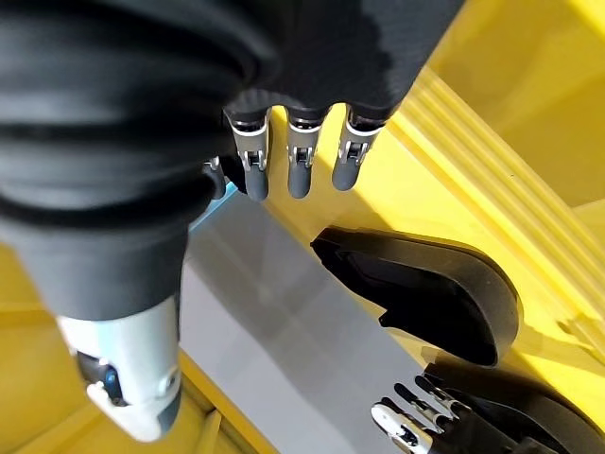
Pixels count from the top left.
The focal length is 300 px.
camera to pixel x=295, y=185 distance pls 0.178 m
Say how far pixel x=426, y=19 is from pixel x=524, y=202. 0.192 m
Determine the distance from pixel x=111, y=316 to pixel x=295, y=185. 0.131 m
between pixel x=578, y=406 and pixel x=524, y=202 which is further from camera pixel x=578, y=406
